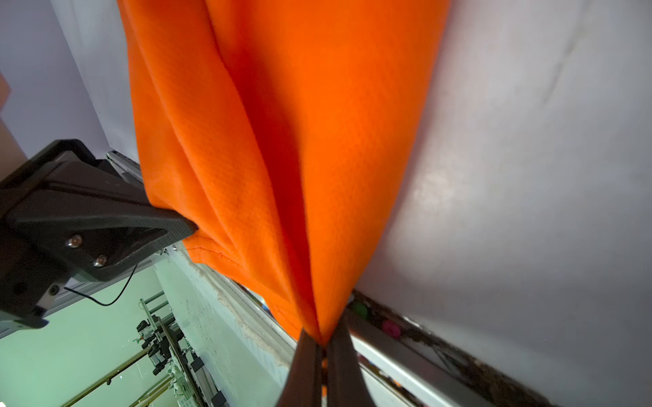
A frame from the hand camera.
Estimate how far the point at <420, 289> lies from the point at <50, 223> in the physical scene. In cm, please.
My estimate is 18.1 centimeters.

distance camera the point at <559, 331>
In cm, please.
I'd estimate 5.4 centimeters.

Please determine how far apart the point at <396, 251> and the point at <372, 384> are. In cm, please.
8.1 centimeters

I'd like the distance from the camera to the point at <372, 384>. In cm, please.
Depth: 11.6 centimeters.

